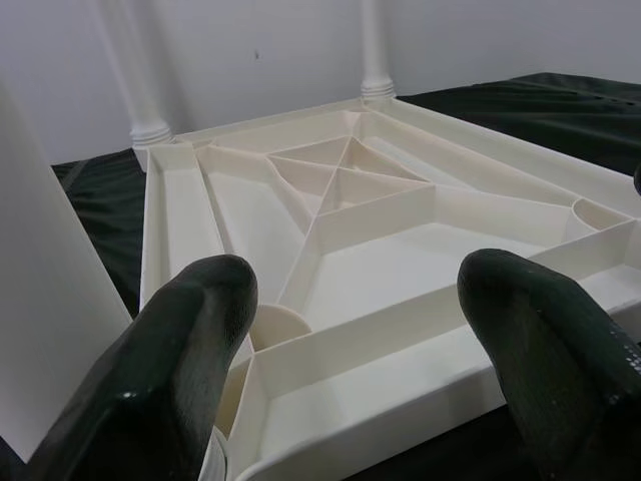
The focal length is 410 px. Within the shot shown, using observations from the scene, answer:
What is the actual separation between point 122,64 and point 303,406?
443mm

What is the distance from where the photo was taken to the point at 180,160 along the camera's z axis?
46.6cm

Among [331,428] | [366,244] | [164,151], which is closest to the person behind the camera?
[331,428]

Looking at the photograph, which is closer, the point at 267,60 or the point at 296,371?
the point at 296,371

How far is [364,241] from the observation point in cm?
27.1

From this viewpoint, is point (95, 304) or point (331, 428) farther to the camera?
point (331, 428)

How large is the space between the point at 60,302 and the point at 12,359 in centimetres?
1.4

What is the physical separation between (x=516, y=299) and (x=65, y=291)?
0.091 m

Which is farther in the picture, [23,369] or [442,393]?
[442,393]

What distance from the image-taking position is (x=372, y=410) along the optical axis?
137 mm

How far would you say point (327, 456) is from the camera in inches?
5.27

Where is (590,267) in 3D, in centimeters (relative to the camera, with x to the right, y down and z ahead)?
(12.5, 1.2, 19.2)

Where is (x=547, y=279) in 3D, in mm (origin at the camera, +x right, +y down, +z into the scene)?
(41, 7, 75)

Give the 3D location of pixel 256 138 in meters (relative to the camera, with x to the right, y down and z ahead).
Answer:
(-0.083, -0.123, 0.492)

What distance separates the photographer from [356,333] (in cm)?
16.2

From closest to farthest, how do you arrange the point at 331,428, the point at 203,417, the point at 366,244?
the point at 203,417 → the point at 331,428 → the point at 366,244

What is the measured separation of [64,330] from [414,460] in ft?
0.410

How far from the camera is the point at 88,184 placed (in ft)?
1.630

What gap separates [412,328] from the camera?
0.559 ft

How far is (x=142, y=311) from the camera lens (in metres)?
0.071

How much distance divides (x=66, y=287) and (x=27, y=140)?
3.0cm

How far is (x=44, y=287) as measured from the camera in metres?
0.082
